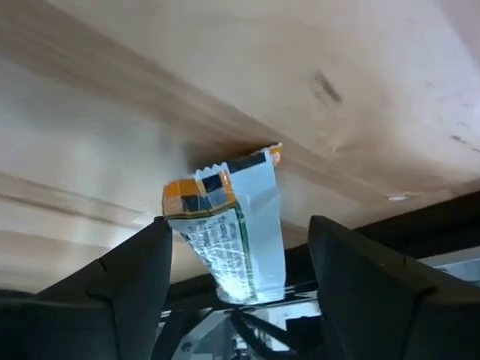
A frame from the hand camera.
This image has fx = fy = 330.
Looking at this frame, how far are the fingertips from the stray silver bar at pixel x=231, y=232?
7 millimeters
